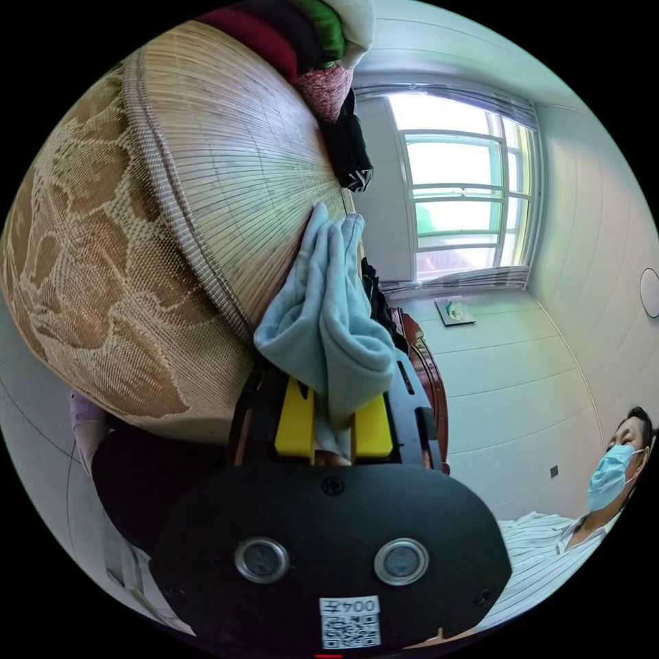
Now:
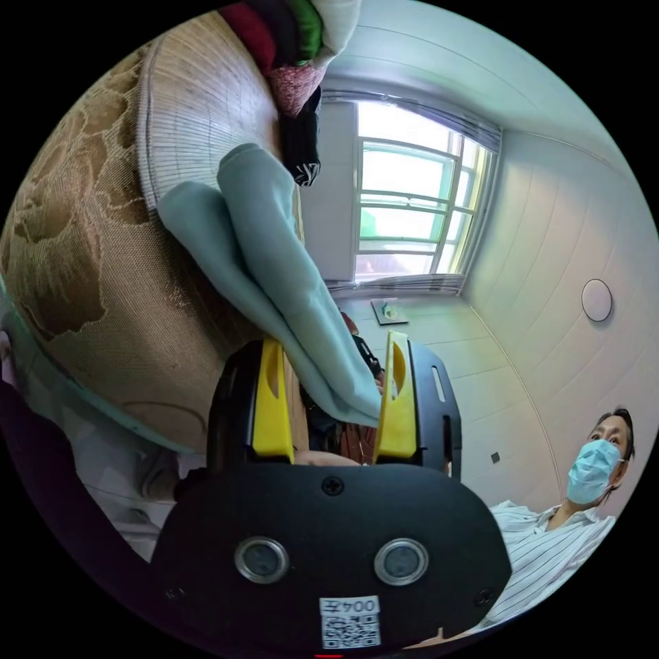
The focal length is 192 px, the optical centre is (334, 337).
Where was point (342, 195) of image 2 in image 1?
[395, 192]
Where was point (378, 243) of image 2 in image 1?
[437, 238]
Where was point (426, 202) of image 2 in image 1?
[480, 191]
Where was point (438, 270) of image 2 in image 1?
[501, 262]
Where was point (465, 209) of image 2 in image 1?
[519, 194]
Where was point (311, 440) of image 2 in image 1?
hidden
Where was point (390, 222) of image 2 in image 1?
[447, 215]
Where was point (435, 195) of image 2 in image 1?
[488, 182]
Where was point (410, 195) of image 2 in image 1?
[463, 184]
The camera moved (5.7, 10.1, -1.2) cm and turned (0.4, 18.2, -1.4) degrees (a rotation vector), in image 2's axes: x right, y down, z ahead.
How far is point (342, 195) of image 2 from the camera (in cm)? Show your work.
In image 1: (395, 192)
Lens distortion: too large to triangulate
Estimated depth ≈ 314.5 cm
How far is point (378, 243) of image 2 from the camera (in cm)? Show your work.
In image 1: (437, 238)
Lens distortion: too large to triangulate
Estimated depth ≈ 414.5 cm
